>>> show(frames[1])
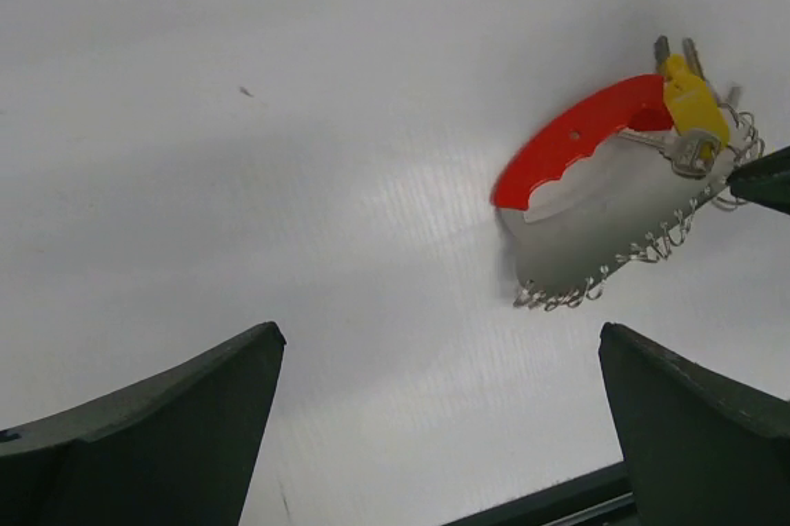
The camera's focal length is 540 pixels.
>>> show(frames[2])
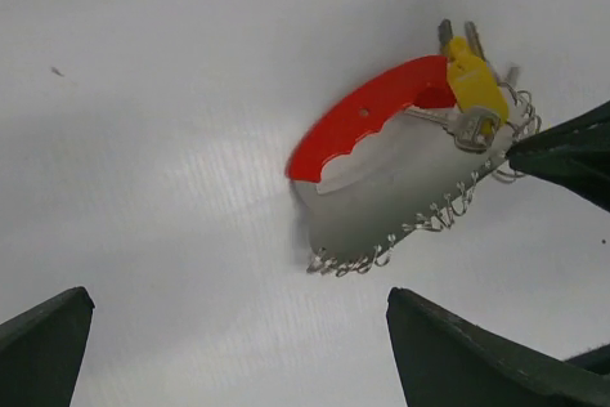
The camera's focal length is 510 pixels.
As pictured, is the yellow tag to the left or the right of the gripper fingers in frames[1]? Right.
